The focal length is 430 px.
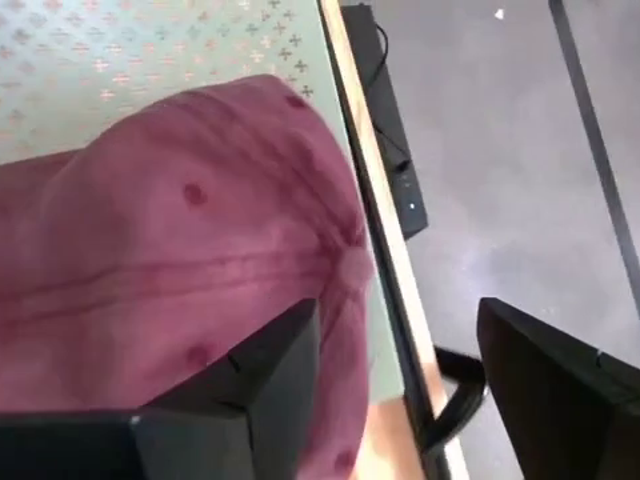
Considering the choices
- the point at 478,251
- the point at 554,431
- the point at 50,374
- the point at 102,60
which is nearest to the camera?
the point at 554,431

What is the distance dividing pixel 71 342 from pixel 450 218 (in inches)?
52.17

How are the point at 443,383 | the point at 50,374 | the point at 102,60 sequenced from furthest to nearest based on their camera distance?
the point at 443,383 > the point at 102,60 > the point at 50,374

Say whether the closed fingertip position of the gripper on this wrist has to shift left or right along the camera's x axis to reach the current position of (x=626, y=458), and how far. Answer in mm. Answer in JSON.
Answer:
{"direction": "right", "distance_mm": 18}

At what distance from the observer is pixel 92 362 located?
0.485 ft

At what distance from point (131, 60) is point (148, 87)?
0.016 meters

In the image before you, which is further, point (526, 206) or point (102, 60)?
point (526, 206)

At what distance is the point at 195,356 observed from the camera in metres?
0.157

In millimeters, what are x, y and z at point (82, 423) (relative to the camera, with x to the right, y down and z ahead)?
(-19, 15, 37)

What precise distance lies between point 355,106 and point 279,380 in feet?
1.254

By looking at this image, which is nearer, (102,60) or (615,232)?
(102,60)

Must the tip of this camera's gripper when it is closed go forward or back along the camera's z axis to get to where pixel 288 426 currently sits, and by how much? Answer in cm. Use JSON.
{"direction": "back", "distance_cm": 2.9}

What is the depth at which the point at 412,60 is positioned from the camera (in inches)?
56.15

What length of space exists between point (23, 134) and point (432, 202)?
1254mm

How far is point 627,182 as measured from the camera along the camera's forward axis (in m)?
1.577

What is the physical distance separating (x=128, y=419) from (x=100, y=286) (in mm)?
129

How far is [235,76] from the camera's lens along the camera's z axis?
0.816ft

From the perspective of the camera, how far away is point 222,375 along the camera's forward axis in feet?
0.224

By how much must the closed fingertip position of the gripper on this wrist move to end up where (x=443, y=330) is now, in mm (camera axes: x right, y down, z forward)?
(363, 261, 1205)

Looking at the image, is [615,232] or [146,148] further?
[615,232]

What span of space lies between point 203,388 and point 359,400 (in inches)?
4.64

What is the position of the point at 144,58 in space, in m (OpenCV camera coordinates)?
(-0.092, -0.097, 0.239)

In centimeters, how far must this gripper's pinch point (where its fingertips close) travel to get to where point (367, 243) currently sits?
8.0

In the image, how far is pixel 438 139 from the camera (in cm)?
140.4

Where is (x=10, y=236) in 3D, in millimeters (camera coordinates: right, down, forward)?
(-114, -1, 172)

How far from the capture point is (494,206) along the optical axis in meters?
1.419

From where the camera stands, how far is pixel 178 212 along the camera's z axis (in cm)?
16.0
